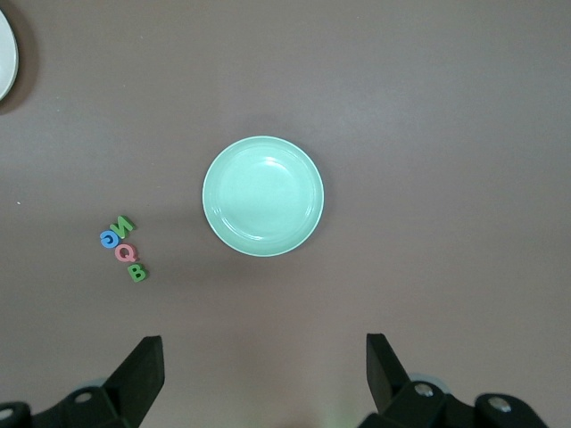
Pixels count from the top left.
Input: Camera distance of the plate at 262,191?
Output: ~59 cm.
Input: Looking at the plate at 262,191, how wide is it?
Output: ~20 cm.
